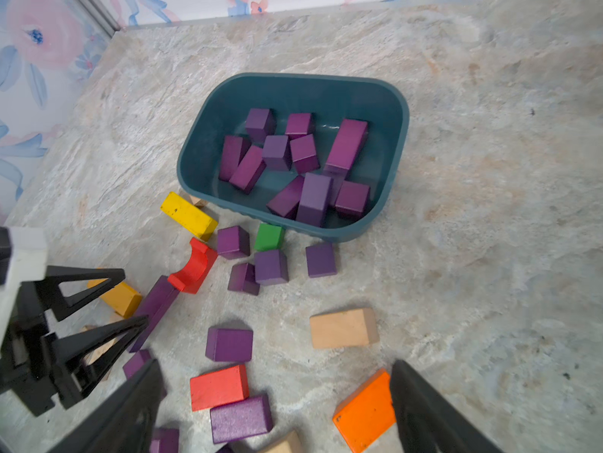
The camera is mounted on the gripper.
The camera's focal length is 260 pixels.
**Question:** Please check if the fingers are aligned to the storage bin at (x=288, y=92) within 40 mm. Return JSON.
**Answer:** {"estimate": false}

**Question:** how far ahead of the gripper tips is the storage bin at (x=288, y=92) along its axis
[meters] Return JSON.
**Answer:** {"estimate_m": 0.286}

